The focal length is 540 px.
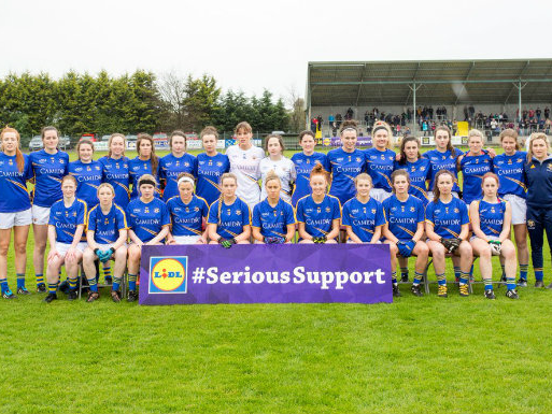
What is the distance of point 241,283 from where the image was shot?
5.58 metres

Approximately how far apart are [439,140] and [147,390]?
4.40 meters

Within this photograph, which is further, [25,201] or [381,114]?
[381,114]

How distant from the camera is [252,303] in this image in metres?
5.55

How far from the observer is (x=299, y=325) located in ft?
15.8

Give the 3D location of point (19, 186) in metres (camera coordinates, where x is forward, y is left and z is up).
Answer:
(5.96, 2.86, 0.23)

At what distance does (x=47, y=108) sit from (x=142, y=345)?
161 feet

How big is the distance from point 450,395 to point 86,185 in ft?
14.9

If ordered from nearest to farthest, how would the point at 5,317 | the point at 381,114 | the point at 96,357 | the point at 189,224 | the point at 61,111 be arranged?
the point at 96,357 → the point at 5,317 → the point at 189,224 → the point at 381,114 → the point at 61,111

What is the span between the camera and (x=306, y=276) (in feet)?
18.3

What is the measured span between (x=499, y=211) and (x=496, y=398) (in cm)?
301

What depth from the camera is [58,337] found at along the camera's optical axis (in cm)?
454

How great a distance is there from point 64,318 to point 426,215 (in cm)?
391

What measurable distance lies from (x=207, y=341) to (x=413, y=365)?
5.35 ft

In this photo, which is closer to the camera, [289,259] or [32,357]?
[32,357]

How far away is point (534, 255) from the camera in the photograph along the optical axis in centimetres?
620

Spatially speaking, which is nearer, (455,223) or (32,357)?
(32,357)

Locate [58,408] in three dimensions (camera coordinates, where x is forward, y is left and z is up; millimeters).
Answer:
(3232, 1315, -1218)

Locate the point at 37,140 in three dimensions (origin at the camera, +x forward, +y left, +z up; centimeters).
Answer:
(3768, 1688, 471)

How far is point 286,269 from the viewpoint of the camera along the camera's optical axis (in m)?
5.58

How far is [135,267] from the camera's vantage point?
18.9 feet

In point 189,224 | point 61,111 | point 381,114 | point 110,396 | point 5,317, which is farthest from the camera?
point 61,111

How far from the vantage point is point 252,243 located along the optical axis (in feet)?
19.3
